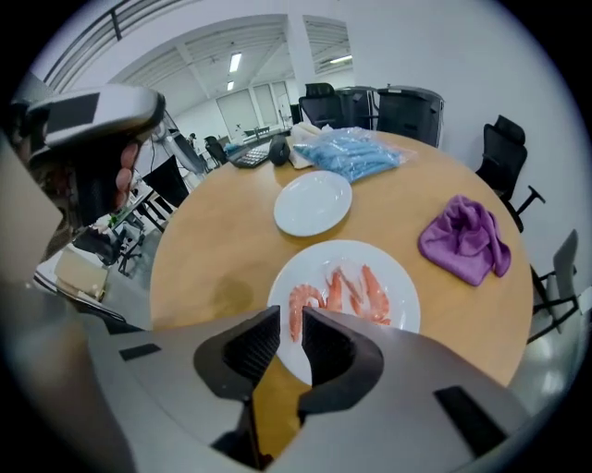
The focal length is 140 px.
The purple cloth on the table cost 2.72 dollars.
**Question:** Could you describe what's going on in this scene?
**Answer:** A gripper reaches over a round wooden table in a bright, white-walled office. On the table are two white plates, one holding pinkish-orange shrimp-like pieces, along with a crumpled purple cloth and a clear bag of something blue. Black office chairs stand around the room.

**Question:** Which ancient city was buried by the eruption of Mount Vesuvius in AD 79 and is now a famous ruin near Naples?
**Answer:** Pompeii was buried by the eruption of Mount Vesuvius in AD 79.

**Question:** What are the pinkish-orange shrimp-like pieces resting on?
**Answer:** A white plate

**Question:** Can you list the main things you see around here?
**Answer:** Round table, two plates, shrimp-like pieces, purple cloth, plastic bag with blue contents, black chairs, gripper

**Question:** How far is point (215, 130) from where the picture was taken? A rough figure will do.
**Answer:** ~383 cm

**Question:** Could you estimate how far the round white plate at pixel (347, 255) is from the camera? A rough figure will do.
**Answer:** ~15 cm

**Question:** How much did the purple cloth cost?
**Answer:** The purple cloth cost 2.72 dollars.

